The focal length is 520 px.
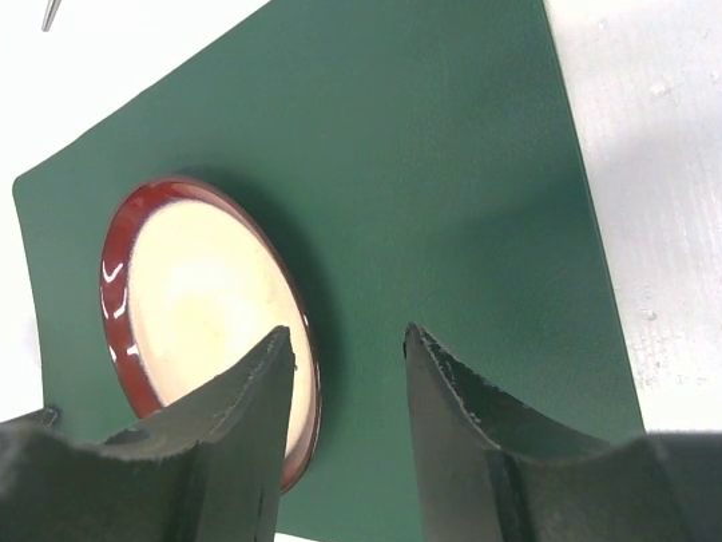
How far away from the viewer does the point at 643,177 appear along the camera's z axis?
0.175 m

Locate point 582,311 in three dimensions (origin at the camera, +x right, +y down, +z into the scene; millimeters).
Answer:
(83, 15, 197)

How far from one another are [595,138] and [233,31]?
7.48 inches

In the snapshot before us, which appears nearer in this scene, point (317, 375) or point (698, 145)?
point (698, 145)

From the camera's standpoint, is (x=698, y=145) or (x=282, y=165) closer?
(x=698, y=145)

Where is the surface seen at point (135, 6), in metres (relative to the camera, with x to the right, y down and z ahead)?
(-0.137, -0.161, 0.313)

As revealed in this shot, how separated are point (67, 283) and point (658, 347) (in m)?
0.439

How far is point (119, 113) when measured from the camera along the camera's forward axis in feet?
1.131

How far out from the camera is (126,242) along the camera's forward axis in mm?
345

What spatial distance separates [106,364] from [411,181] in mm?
327

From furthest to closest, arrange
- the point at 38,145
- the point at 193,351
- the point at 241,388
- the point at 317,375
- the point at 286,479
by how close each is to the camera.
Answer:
the point at 38,145, the point at 193,351, the point at 286,479, the point at 317,375, the point at 241,388

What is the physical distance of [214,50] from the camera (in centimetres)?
28.1

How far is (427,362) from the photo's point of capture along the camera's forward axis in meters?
0.113

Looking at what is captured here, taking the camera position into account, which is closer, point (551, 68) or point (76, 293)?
point (551, 68)

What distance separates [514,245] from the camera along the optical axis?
0.678ft

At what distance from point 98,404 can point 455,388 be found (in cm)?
44.2

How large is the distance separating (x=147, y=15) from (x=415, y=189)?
20.7cm

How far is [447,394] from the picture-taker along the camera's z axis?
94 millimetres

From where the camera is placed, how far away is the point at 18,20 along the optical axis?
1.311ft

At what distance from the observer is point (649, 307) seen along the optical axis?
18.3cm

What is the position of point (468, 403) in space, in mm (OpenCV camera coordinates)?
(18, 23, 89)

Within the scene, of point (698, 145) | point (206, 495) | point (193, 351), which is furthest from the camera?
point (193, 351)

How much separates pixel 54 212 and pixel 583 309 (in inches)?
16.40
